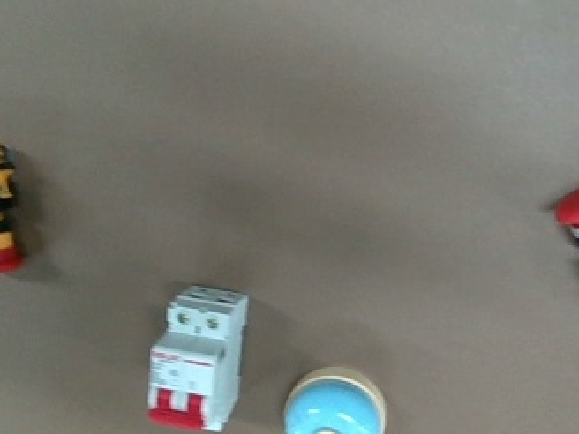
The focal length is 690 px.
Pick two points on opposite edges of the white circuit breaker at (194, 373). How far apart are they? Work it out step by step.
Real span ~ 8.5 cm
Opposite edges: (189, 427), (204, 286)
Apparent span = sqrt((204 - 189)**2 + (427 - 286)**2) = 142 px
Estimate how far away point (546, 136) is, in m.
0.381
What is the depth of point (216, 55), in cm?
38.4
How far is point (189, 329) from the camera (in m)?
0.390
